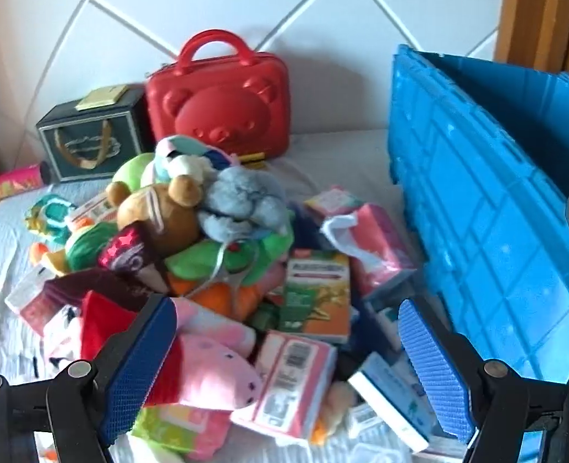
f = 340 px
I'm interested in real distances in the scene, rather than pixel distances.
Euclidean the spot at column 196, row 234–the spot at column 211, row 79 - 33.8 cm
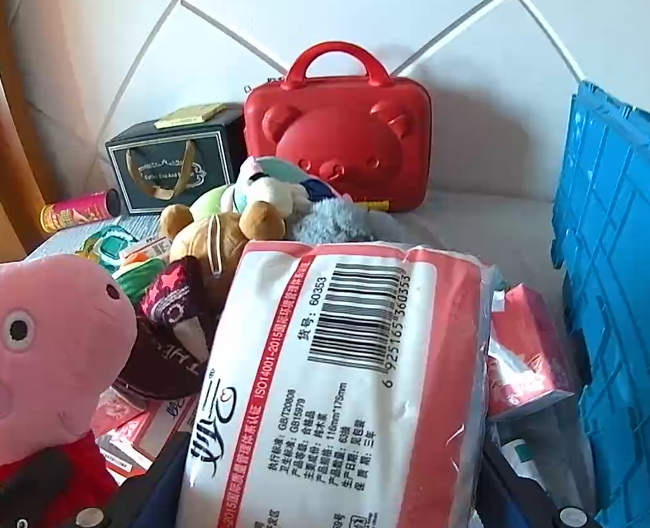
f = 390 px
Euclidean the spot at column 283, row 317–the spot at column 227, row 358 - 1.8 cm
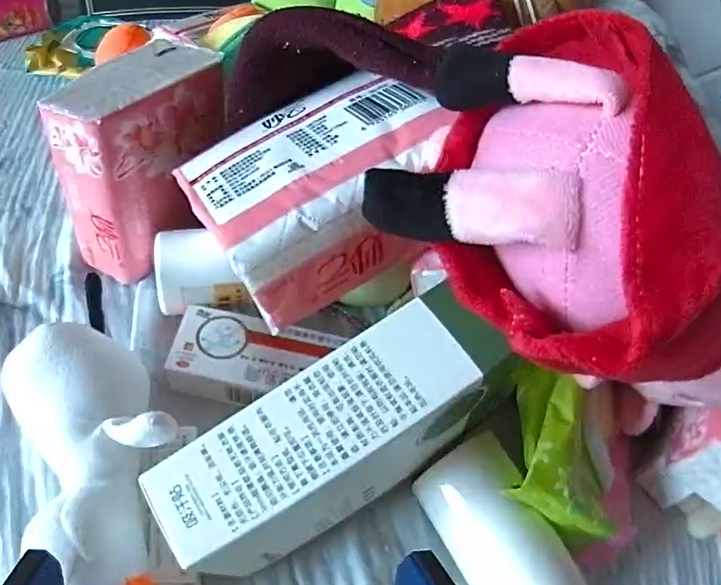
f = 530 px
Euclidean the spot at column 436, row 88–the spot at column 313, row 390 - 11.1 cm
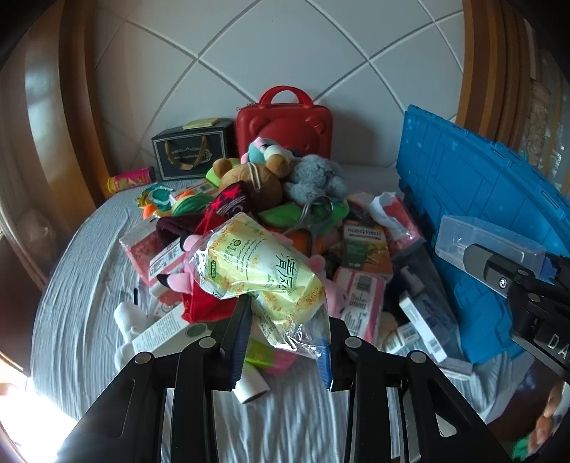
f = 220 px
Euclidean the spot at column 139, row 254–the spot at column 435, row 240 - 54.9 cm
